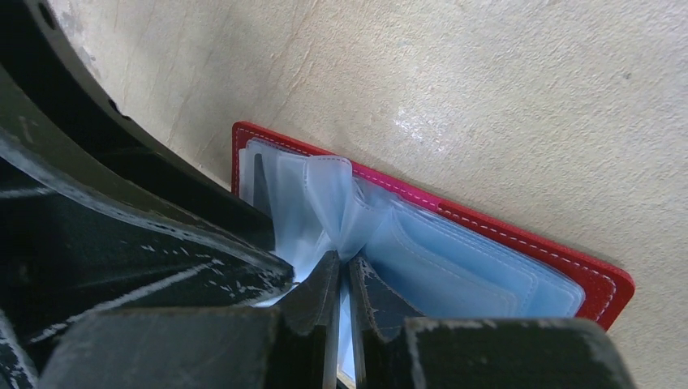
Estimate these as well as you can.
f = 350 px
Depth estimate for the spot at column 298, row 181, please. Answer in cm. 14.9 centimetres
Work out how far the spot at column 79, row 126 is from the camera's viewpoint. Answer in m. 0.112 metres
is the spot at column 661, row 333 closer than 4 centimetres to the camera no
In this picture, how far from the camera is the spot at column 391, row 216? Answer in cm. 13.0 centimetres
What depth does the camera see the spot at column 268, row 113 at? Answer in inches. 6.0 inches
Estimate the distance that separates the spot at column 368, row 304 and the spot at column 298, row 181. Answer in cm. 7.6 centimetres
